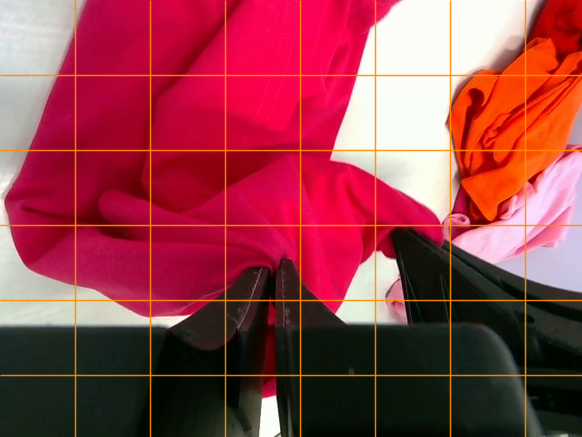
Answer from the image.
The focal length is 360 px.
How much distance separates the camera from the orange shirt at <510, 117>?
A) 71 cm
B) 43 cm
B) 43 cm
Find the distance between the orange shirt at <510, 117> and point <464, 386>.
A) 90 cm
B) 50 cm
B) 50 cm
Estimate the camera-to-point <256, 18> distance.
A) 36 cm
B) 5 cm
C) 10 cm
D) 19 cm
D) 19 cm
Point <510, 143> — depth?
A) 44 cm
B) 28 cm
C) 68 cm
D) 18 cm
A) 44 cm
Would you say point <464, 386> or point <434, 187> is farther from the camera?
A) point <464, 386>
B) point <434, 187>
B) point <434, 187>
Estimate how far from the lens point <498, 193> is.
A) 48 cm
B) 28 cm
A) 48 cm
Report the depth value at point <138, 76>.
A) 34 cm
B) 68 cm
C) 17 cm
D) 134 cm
C) 17 cm
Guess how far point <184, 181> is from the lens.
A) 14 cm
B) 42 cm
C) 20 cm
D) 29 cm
C) 20 cm
